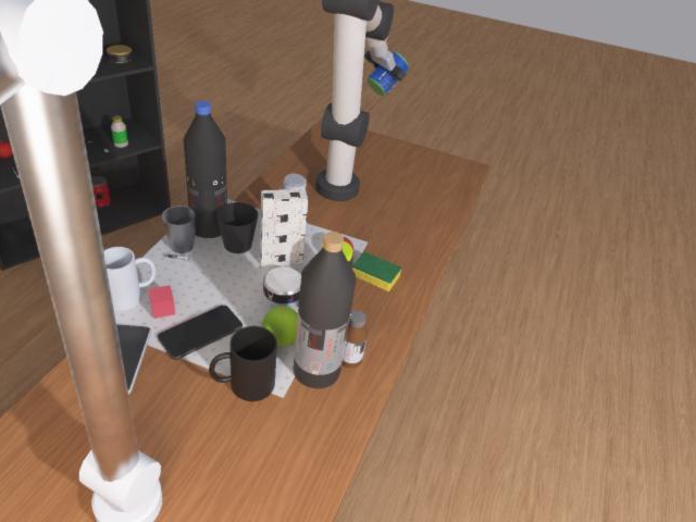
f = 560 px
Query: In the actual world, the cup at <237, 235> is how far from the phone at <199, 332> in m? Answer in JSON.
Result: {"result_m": 0.25}
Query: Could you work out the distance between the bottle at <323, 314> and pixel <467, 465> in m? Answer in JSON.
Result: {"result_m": 0.97}
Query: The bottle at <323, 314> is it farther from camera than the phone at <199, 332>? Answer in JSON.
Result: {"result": false}
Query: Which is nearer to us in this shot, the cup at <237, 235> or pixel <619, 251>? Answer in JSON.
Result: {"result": "cup at <237, 235>"}
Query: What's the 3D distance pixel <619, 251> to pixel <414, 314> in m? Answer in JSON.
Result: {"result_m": 1.70}
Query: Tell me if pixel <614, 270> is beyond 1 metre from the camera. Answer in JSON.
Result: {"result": true}
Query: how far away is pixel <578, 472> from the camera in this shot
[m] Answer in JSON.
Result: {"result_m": 1.66}
